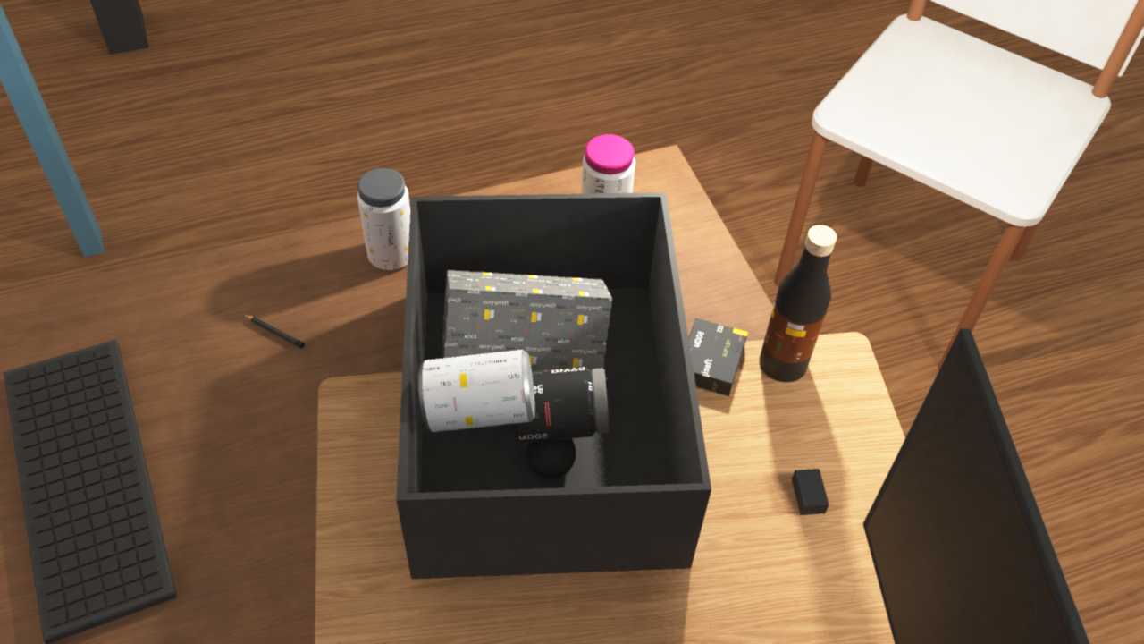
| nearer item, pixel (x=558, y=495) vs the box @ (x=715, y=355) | pixel (x=558, y=495) |
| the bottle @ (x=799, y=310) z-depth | 4.1 feet |
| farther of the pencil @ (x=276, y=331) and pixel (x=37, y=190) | pixel (x=37, y=190) |
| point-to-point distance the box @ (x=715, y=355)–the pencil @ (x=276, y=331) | 1.8 feet |
